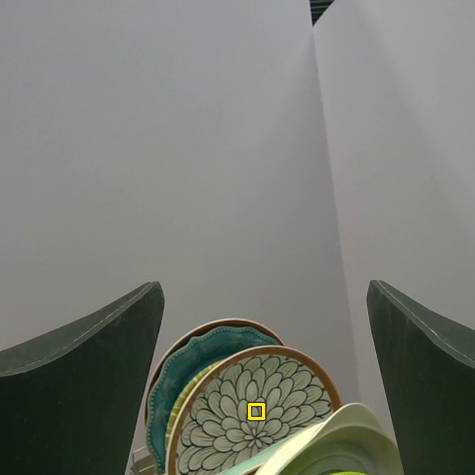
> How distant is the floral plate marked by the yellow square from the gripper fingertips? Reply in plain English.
Measured at the fingertips, my distance to the floral plate marked by the yellow square is 12.9 inches.
